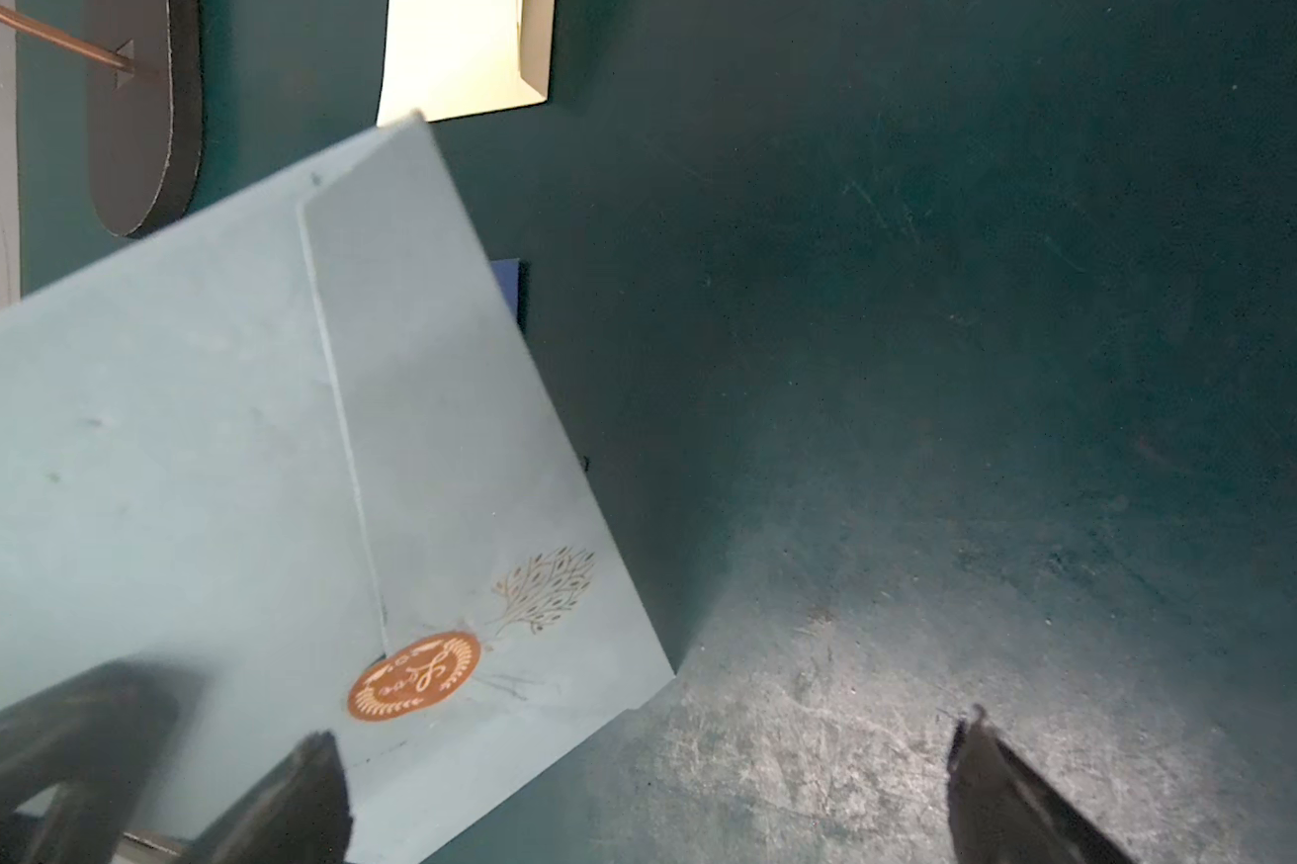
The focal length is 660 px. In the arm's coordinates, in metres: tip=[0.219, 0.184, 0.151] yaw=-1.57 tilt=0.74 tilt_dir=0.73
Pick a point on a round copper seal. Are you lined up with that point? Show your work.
Round copper seal: at (416, 678)
Where the gripper would land if lowered vertically: (864, 595)
Error right in the picture ≈ -0.079 m
Error up in the picture ≈ -0.009 m
Picture right, in the arm's axes = (cos(yaw), sin(yaw)) = (cos(-1.57), sin(-1.57)) = (0.001, -1.000)
Picture up, in the arm's axes = (-sin(yaw), cos(yaw)) = (1.000, 0.001)
Move = error right · picture right + error up · picture up = -0.079 · (0.001, -1.000) + (-0.009) · (1.000, 0.001) = (-0.009, 0.079) m
Goal = tip + move = (0.219, 0.184) + (-0.009, 0.079) = (0.210, 0.263) m
Length of the move = √((-0.009)² + 0.079²) = 0.080 m
Lined up (within 0.02 m)? 0.080 ≥ 0.02, so no
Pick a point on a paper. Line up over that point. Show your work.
Paper: at (232, 465)
Where the gripper would land if lowered vertically: (864, 595)
Error right in the picture ≈ -0.056 m
Error up in the picture ≈ 0.041 m
Picture right, in the arm's axes = (cos(yaw), sin(yaw)) = (cos(-1.57), sin(-1.57)) = (0.001, -1.000)
Picture up, in the arm's axes = (-sin(yaw), cos(yaw)) = (1.000, 0.001)
Move = error right · picture right + error up · picture up = -0.056 · (0.001, -1.000) + 0.041 · (1.000, 0.001) = (0.041, 0.056) m
Goal = tip + move = (0.219, 0.184) + (0.041, 0.056) = (0.260, 0.240) m
Length of the move = √(0.041² + 0.056²) = 0.069 m
Already lined up (within 0.02 m)? 0.069 ≥ 0.02, so no
